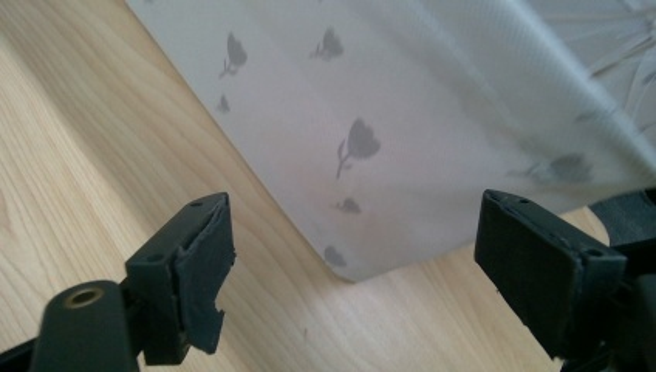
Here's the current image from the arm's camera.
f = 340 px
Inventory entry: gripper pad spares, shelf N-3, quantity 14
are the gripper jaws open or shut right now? Open, jaws apart
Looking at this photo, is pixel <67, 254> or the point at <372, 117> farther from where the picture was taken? pixel <67, 254>
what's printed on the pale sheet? It has scattered grey flower shapes with stems.
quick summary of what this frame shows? Two black gripper jaws are held apart over a light wood-grain surface, with the corner of a pale sheet with grey flower prints lying on it.
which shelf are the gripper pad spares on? The gripper pad spares are on shelf N-3.
